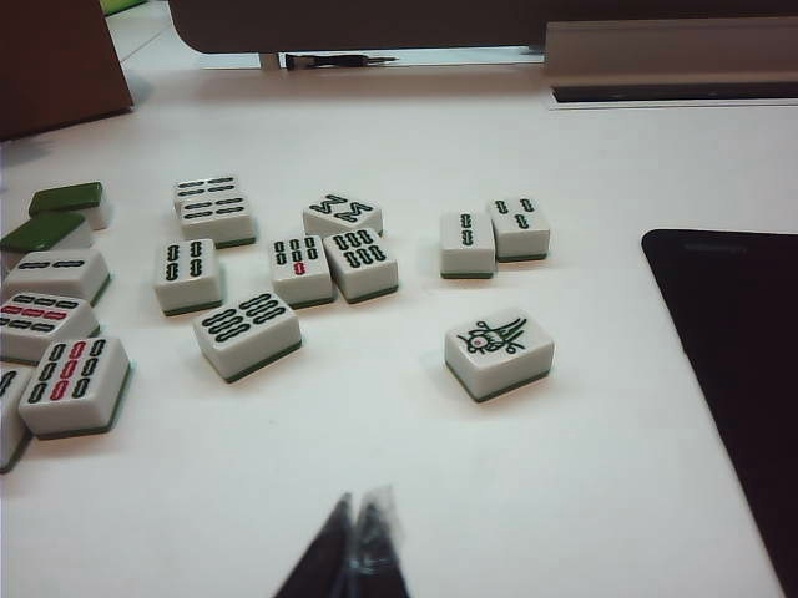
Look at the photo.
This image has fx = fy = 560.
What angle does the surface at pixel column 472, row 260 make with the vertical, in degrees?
around 2°
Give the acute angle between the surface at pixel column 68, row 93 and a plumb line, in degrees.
around 2°
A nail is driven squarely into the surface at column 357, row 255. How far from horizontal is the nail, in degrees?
around 90°
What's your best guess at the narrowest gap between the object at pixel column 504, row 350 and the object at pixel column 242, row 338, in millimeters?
around 76 mm
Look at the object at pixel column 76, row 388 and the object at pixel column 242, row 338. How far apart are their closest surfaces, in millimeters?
around 33 mm
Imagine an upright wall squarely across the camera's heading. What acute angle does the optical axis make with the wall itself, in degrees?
around 52°
